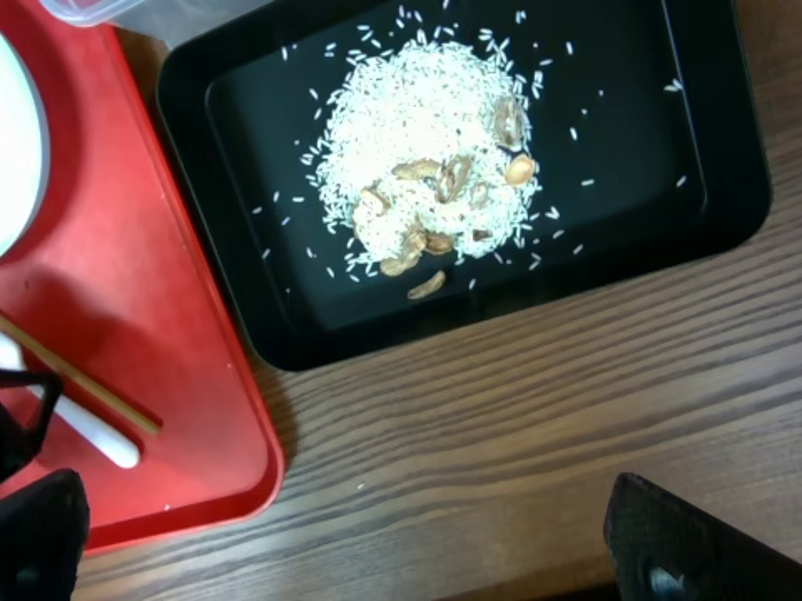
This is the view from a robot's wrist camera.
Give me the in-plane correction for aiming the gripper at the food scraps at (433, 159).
0.047 metres to the right / 0.017 metres up

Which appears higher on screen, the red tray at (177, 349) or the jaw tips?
the red tray at (177, 349)

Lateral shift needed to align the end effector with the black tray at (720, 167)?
0.189 metres to the right

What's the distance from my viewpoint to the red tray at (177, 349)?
0.361 metres

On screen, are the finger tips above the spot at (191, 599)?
yes

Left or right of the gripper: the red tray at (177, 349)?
left

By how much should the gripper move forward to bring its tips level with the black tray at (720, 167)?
0.205 metres

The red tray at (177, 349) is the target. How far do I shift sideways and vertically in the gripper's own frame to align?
0.114 metres to the left / 0.109 metres down

